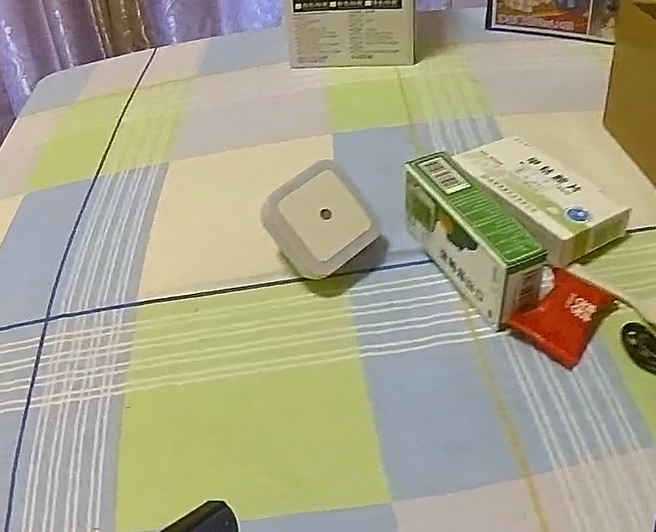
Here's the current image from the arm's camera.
### how far away is point (572, 0) from the camera in this shot
1. 256.7 centimetres
2. 33.1 centimetres
3. 129.6 centimetres
4. 65.5 centimetres
4

### Q: distance between point (624, 275) and point (185, 208)?
1. 71.8 centimetres
2. 33.5 centimetres
2

### i need the depth for point (581, 385)
1. 17.5 centimetres
2. 33.9 centimetres
2

### Camera distance of point (624, 275)?
1. 192.5 centimetres
2. 88.1 centimetres
3. 40.3 centimetres
3

### Straight-line distance, point (336, 451) to point (581, 385)?
1. 7.2 centimetres
2. 14.4 centimetres
2

### What's the camera's distance to point (4, 348)?
1. 42.1 centimetres
2. 112.4 centimetres
3. 68.8 centimetres
1

